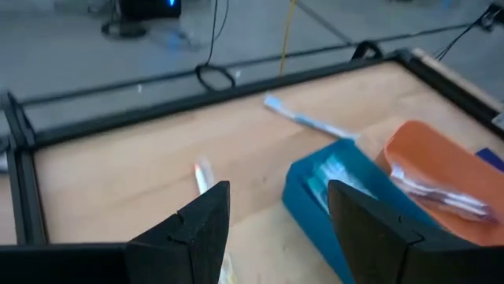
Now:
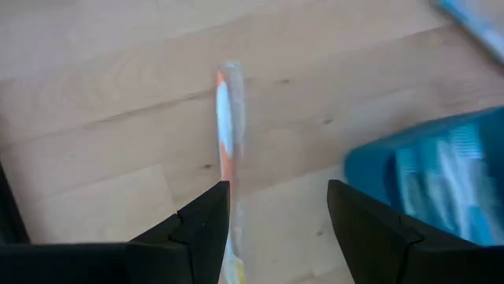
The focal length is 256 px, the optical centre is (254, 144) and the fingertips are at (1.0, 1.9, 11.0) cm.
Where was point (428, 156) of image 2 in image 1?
[322, 176]
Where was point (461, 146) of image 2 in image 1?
[333, 165]
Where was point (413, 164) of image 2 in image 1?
[317, 183]
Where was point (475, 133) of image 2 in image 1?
[336, 158]
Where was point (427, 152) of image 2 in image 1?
[320, 174]
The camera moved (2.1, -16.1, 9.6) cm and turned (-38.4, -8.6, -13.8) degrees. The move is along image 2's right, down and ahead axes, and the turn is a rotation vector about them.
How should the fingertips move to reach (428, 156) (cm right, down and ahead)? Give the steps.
Match in image 1: (322, 176)
Lens distortion: small
Corrected for the turn = (322, 176) rotated by (38.4, 8.6, 13.8) degrees = (391, 13)
Parallax in y = 13 - 156 = -143 px
Pixels from centre = 13 - 144 = -131 px
Depth = (focal length * move down - pixels from centre * move ahead) / parallax = (256 * (-16.1) - (-131) * 9.6) / (-143) = (-4121.6 - (-1257.6)) / (-143) = -2864 / (-143) = 20.0 cm
Right of the camera: about 13.8 cm
Down from the camera: about 0.9 cm
Offset = (right, down, depth) - fingertips = (13.8, 0.9, 20.0) - (1.0, 1.9, 11.0) = (12.8, -1.0, 9.0) cm
Between the fingers? no
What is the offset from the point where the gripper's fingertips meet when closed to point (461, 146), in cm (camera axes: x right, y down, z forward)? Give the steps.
Match in image 1: (333, 165)
Lens distortion: small
Corrected for the turn = (333, 165) rotated by (38.4, 8.6, 13.8) degrees = (412, 1)
Parallax in y = 1 - 146 = -145 px
Pixels from centre = 1 - 144 = -143 px
Depth = (focal length * move down - pixels from centre * move ahead) / parallax = (256 * (-16.1) - (-143) * 9.6) / (-145) = (-4121.6 - (-1372.8)) / (-145) = -2748.8 / (-145) = 19.0 cm
Right of the camera: about 15.6 cm
Down from the camera: about 0.1 cm
Offset = (right, down, depth) - fingertips = (15.6, 0.1, 19.0) - (1.0, 1.9, 11.0) = (14.6, -1.8, 8.0) cm
Between the fingers? no
